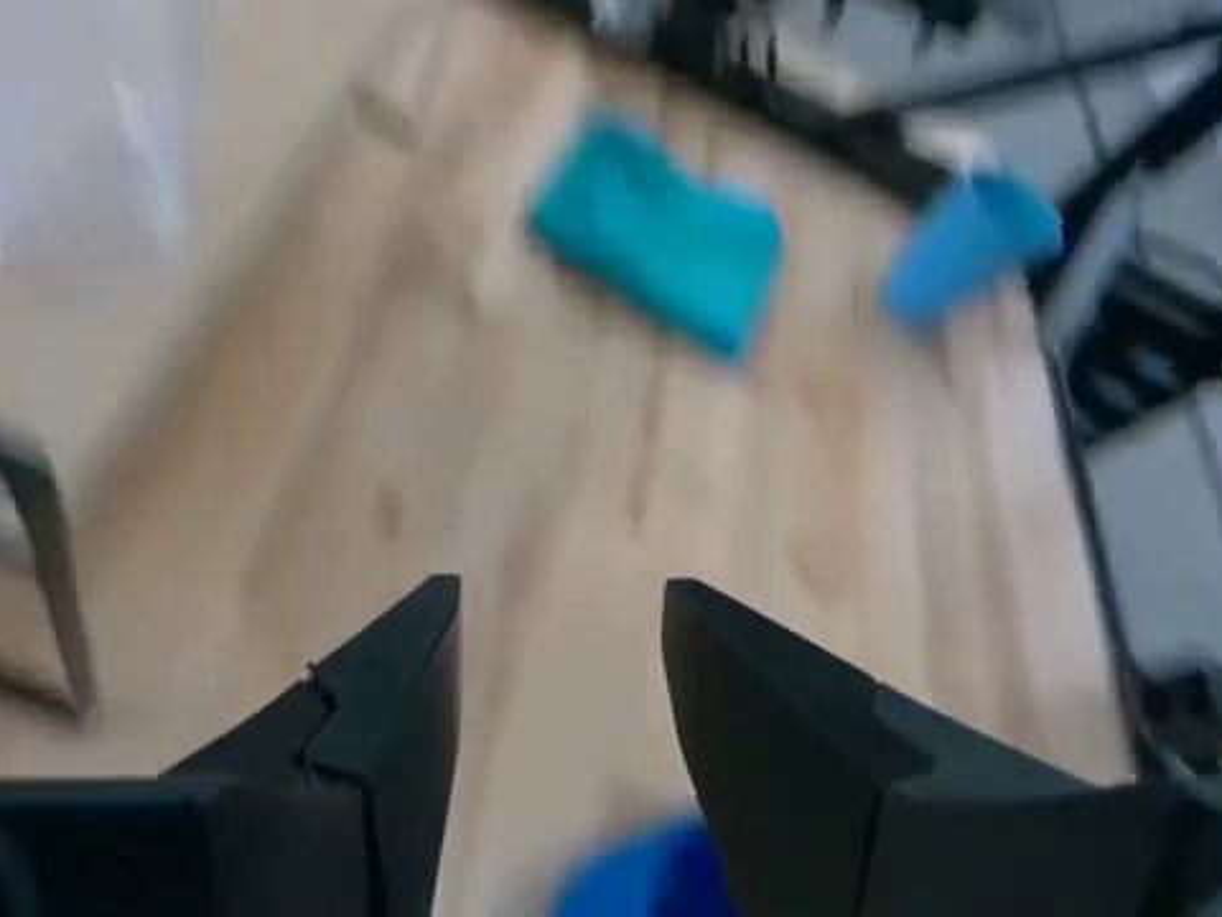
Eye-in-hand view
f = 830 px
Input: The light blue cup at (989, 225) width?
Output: 0.073 meters
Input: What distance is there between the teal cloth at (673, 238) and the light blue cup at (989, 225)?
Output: 0.207 meters
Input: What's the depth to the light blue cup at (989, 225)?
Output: 0.538 meters
